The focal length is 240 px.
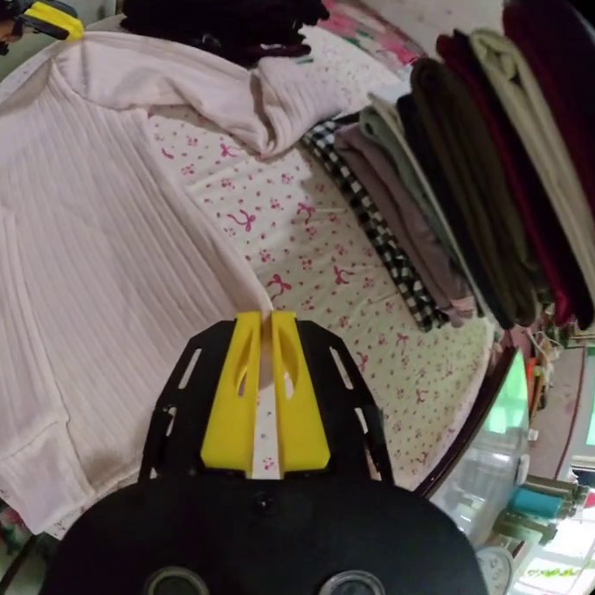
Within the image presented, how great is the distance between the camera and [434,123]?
21.3 cm

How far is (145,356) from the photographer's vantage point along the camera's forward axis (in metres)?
0.226

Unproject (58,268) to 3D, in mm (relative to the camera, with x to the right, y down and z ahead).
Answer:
(-274, -41, 197)

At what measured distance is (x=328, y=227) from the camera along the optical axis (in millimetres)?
360

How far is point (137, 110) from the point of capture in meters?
0.273

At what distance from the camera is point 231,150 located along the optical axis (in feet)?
1.057

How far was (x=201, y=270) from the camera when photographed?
0.275m

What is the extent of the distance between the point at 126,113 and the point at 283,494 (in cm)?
48.3

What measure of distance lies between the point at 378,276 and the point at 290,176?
20.4 centimetres

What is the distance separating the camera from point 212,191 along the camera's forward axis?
0.299m

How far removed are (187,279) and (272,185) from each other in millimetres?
182

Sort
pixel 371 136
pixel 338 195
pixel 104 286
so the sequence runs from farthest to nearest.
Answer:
pixel 338 195, pixel 371 136, pixel 104 286

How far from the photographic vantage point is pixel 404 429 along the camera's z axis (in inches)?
14.14

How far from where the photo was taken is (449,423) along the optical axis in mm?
410

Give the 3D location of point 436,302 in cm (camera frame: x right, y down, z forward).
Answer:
(22.8, 0.5, 37.1)

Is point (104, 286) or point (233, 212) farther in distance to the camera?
point (233, 212)

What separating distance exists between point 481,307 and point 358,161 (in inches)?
11.83

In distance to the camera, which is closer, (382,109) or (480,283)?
(382,109)

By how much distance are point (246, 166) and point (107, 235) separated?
0.212 metres

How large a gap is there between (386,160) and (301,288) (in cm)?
21.6

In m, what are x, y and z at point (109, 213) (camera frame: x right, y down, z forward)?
(-0.224, -0.108, 0.234)

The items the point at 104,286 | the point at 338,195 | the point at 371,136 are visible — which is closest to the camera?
the point at 104,286

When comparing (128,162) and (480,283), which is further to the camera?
(480,283)
